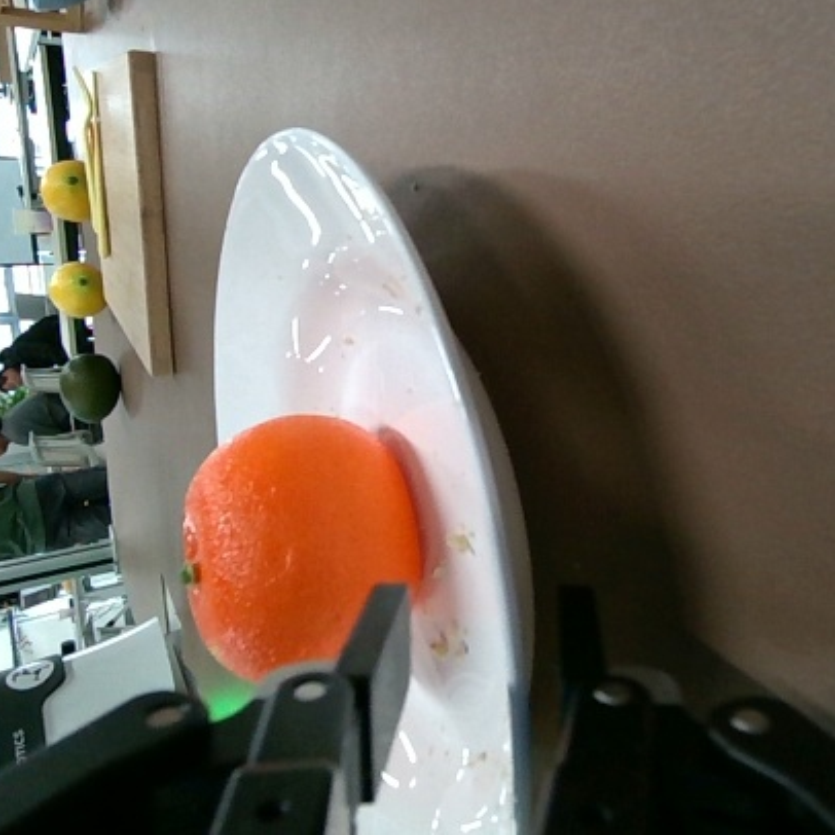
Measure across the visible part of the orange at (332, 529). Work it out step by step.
True size ≈ 6.2 cm
Edge pixels: (185, 572), (416, 506)
Size in pixels = √((416 - 185)² + (572 - 506)²) = 240 px
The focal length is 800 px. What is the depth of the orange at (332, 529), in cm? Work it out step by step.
Distance = focal length × true size / size in pixels = 800 × 6.2 / 240 = 20.7 cm
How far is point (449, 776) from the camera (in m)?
0.216
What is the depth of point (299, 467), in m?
0.209
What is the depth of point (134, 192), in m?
0.589
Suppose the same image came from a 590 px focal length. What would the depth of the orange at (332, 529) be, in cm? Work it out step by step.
Distance = focal length × true size / size in pixels = 590 × 6.2 / 240 = 15.2 cm
